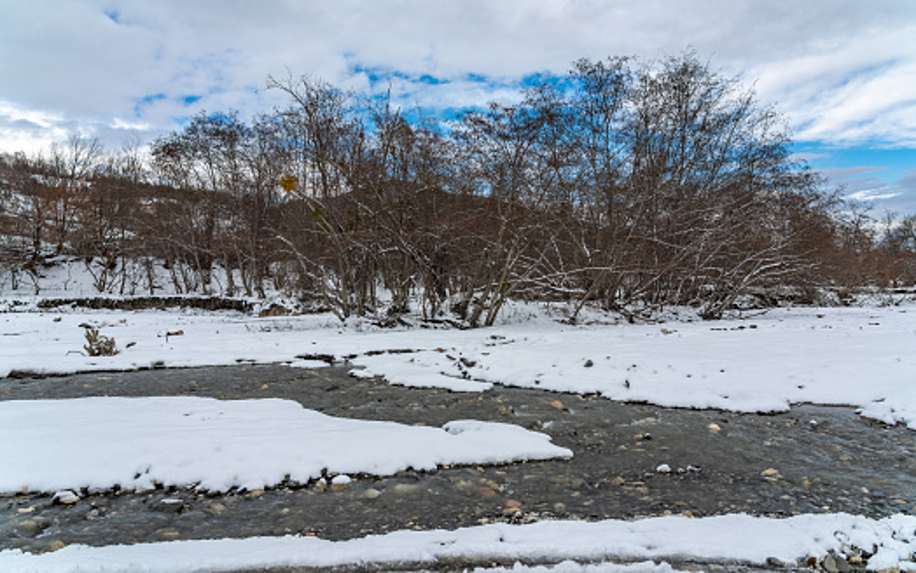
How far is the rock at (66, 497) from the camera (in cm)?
357.8
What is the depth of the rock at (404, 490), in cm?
382.6
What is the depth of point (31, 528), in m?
3.18
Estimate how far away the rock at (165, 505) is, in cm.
353.5
